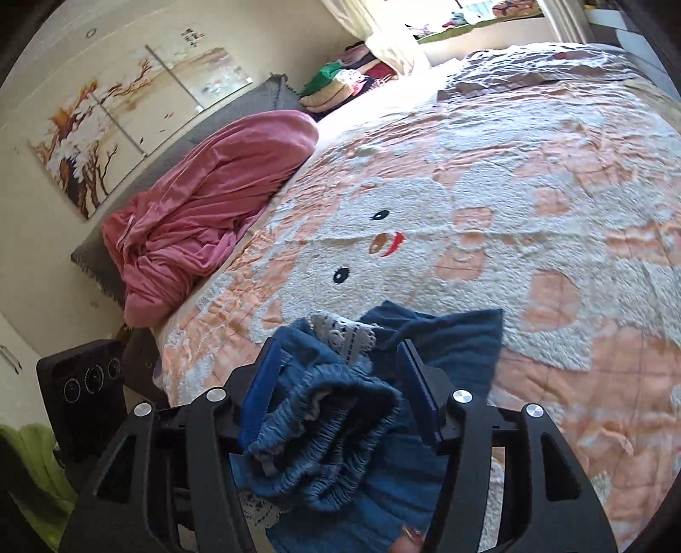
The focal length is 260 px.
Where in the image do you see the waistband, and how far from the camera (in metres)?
[324, 430], 0.124 metres

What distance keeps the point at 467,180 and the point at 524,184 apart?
84mm

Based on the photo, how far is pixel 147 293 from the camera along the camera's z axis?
0.663m

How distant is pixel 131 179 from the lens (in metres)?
1.276

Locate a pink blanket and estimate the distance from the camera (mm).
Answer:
[204, 204], 769 mm

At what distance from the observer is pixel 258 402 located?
85 mm

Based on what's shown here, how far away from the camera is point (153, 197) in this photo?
821 mm

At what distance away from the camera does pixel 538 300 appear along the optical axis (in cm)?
15.7

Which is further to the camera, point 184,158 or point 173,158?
point 173,158

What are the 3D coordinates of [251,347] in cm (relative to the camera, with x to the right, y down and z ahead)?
(-12.1, 9.5, 34.1)

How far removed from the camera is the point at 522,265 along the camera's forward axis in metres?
0.184

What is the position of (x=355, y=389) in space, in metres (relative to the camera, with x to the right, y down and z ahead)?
(0.009, 0.058, 0.130)

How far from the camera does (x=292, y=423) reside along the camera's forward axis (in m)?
0.119

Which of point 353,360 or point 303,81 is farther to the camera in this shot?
point 303,81

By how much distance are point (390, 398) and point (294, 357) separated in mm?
86

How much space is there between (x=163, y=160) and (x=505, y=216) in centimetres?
192.2

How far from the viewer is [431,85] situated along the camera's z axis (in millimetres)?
803

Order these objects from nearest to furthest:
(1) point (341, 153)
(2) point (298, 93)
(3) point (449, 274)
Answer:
1. (3) point (449, 274)
2. (1) point (341, 153)
3. (2) point (298, 93)

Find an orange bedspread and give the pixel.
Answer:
(553,179)

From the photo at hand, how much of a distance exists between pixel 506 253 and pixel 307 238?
33.7 centimetres
